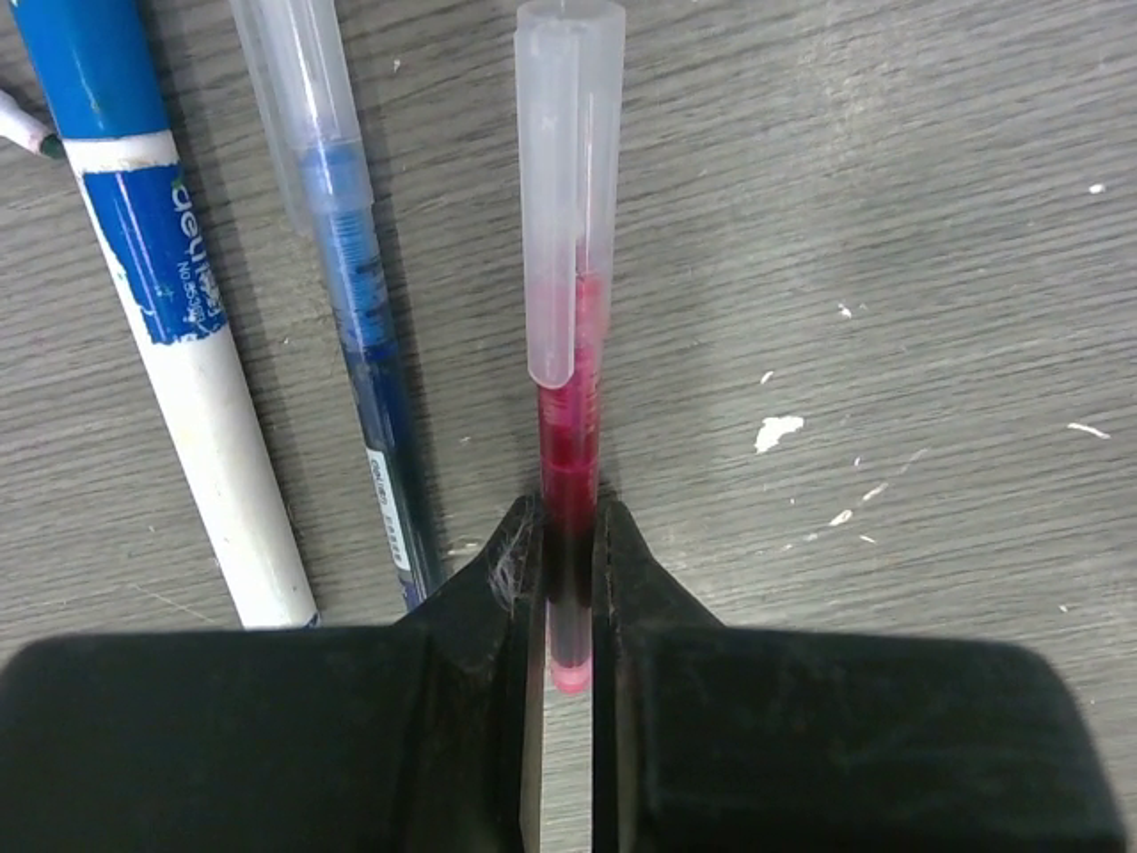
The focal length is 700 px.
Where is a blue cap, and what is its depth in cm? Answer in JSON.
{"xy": [89, 48], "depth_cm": 9.5}
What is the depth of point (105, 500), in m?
0.148
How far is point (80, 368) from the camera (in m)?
0.133
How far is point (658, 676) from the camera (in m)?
0.042
